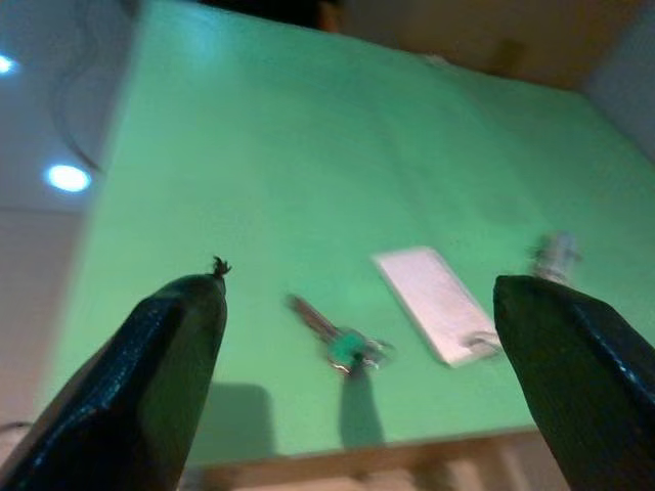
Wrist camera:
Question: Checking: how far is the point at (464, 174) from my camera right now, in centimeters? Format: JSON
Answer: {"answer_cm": 37.1}

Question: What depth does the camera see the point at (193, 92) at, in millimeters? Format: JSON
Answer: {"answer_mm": 330}

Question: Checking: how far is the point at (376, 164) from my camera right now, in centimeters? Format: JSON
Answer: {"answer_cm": 33.8}

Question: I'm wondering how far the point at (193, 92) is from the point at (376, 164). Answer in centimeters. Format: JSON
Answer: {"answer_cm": 15.7}

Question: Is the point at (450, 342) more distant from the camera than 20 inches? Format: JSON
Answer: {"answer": false}

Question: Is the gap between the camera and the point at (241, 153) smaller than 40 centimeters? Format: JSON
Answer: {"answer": true}

